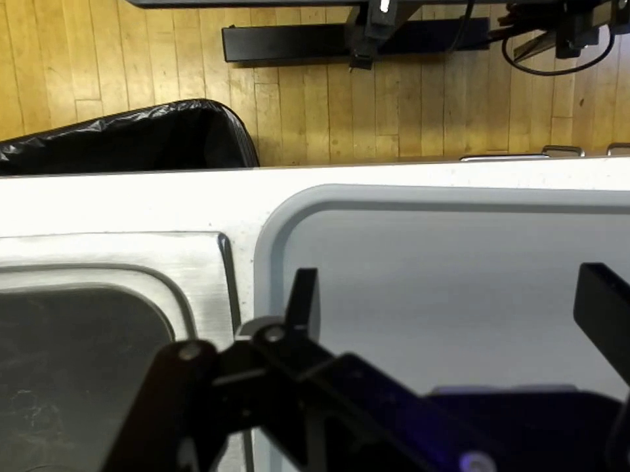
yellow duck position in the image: Can't see any yellow duck.
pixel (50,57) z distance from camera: 45.8 inches.
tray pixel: (449,299)
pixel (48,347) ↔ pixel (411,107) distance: 39.1 inches.
